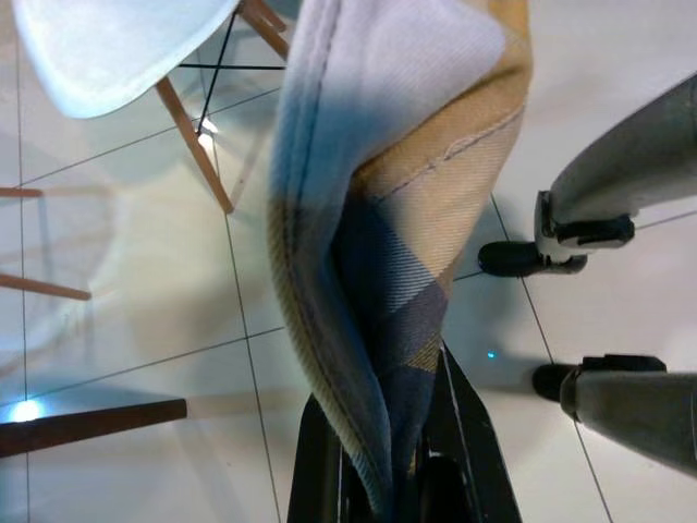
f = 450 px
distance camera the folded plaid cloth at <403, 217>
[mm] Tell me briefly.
The camera is separated from the folded plaid cloth at <403, 217> by 67mm.
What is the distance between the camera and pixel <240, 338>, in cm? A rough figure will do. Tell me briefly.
The distance between the lens and pixel <240, 338> is 93cm.
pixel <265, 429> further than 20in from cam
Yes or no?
Yes
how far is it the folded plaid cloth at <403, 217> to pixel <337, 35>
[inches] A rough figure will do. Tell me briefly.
Taking depth into account, the folded plaid cloth at <403, 217> and pixel <337, 35> are 1in apart.
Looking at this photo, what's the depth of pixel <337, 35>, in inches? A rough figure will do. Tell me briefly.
The distance between the lens and pixel <337, 35> is 2in.
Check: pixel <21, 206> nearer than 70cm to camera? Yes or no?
No
